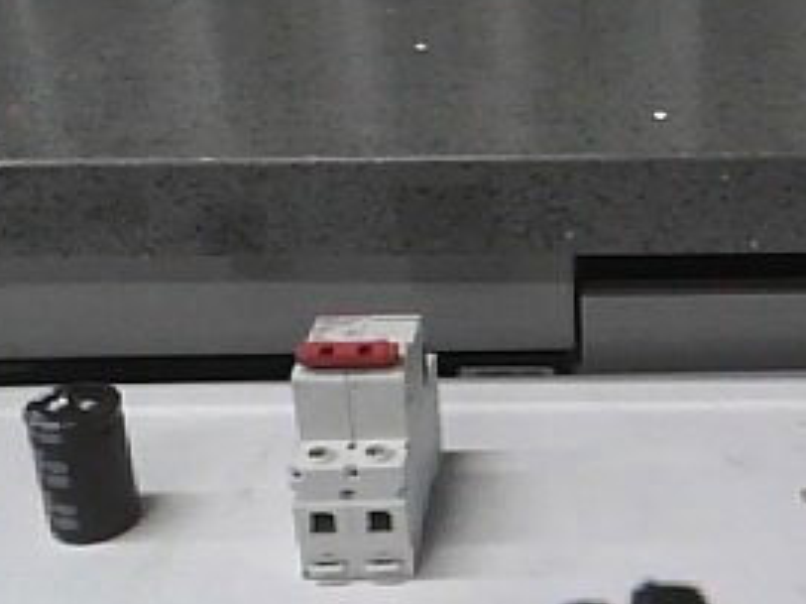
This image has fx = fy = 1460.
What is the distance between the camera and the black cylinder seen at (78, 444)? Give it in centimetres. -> 47.2 centimetres.
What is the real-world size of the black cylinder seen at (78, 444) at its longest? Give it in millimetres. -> 52 millimetres.
